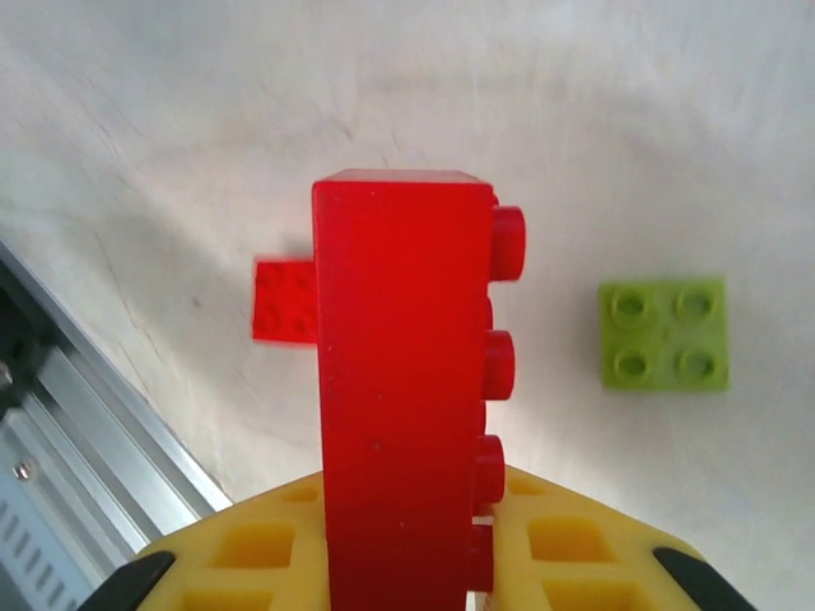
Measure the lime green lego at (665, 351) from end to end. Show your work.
Actual size ≈ 3.1 cm
Endpoints: (662, 278), (667, 392)
Size in the image = √((667 - 662)² + (392 - 278)²) = 114 px
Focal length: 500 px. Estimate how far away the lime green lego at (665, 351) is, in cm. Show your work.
Depth = focal length × actual size / size in the image = 500 × 3.1 / 114 = 13.6 cm
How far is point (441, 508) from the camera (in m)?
0.061
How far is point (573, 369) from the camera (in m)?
0.162
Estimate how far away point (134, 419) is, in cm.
23.0
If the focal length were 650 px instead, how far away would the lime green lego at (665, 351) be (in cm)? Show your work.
Depth = focal length × actual size / size in the image = 650 × 3.1 / 114 = 17.7 cm
